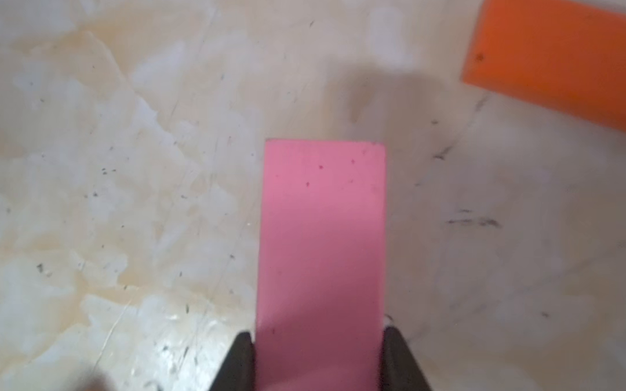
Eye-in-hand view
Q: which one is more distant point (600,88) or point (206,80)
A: point (206,80)
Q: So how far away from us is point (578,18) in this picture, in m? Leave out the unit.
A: 0.115
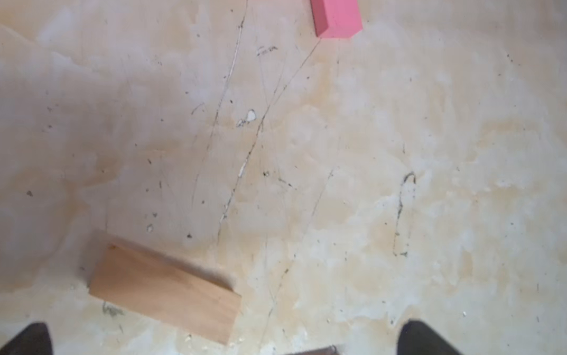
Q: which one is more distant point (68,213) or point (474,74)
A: point (474,74)
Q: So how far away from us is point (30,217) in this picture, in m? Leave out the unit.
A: 0.161
